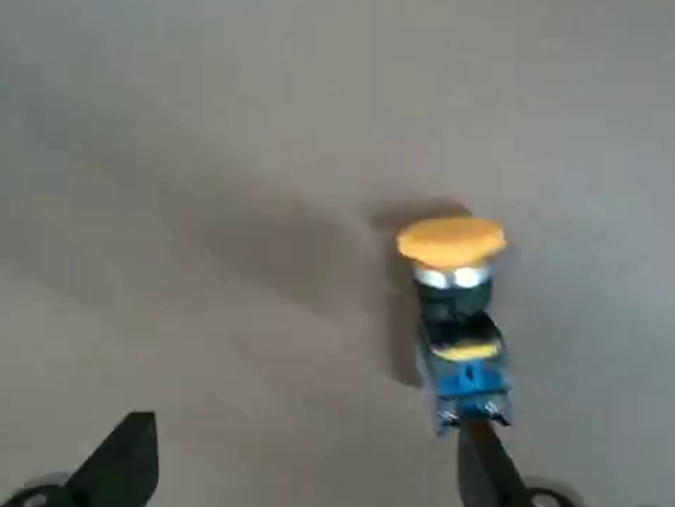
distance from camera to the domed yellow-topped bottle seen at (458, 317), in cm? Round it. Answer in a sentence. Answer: From where the picture was taken, the domed yellow-topped bottle seen at (458, 317) is about 21 cm away.
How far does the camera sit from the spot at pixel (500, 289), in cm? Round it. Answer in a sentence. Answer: Relative to the camera, the spot at pixel (500, 289) sits at a depth of 23 cm.
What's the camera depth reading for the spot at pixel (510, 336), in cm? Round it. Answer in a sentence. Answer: In this image, the depth of the spot at pixel (510, 336) is roughly 23 cm.
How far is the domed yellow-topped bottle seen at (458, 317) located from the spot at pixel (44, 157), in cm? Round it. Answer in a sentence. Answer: The distance separating the domed yellow-topped bottle seen at (458, 317) and the spot at pixel (44, 157) is roughly 17 cm.
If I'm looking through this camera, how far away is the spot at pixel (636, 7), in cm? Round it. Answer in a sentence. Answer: Measured from the camera, the spot at pixel (636, 7) is 20 cm away.
